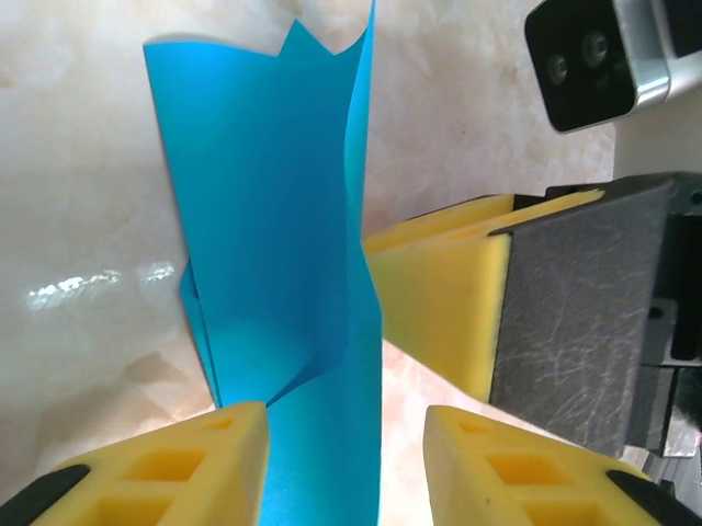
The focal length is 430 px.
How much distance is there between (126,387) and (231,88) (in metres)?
0.083

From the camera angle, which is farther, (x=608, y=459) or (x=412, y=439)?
(x=412, y=439)

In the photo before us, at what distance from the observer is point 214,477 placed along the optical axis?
0.201ft

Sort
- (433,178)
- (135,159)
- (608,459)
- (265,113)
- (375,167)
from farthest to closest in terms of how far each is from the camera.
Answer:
(433,178)
(375,167)
(265,113)
(135,159)
(608,459)

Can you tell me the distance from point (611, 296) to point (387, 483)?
12.0cm

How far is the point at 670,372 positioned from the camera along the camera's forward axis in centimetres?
9.2

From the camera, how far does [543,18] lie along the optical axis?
0.413 ft

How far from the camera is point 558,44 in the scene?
0.410ft

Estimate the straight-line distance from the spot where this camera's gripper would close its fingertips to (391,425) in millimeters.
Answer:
79

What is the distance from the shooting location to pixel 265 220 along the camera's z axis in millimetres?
126

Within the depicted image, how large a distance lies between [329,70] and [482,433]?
0.110 metres

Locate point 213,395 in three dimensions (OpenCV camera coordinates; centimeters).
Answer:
(-3.5, 3.5, 11.6)

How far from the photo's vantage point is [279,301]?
0.422ft

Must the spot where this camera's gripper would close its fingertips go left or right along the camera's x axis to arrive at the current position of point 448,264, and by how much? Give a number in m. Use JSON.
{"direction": "right", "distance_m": 0.019}

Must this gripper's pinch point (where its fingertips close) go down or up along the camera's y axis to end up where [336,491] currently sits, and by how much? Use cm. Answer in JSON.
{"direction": "down", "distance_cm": 3.5}

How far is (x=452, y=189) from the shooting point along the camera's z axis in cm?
19.5

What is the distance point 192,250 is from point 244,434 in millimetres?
54

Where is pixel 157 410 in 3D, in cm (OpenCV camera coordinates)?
(-4.6, 3.6, 10.6)

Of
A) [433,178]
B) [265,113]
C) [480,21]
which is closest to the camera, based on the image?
[265,113]

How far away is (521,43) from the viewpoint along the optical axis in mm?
245

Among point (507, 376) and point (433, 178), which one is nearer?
point (507, 376)

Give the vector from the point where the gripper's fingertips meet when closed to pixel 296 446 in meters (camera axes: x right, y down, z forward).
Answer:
(-0.015, 0.020, 0.037)

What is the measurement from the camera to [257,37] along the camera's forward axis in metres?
0.126

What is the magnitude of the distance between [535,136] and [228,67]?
0.202 metres

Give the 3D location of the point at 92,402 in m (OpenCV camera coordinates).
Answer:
(-0.057, 0.031, 0.096)

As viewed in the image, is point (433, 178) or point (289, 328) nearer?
point (289, 328)

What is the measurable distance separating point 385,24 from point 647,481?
6.48 inches
